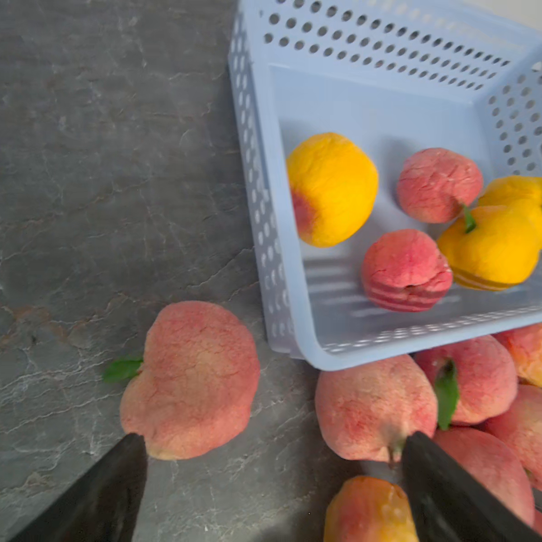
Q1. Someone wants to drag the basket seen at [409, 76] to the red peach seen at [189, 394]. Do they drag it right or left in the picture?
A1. Left

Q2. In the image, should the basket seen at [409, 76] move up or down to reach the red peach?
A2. Down

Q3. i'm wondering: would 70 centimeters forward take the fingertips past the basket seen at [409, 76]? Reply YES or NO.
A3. YES

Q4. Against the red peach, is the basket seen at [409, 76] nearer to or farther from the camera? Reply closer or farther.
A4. Farther

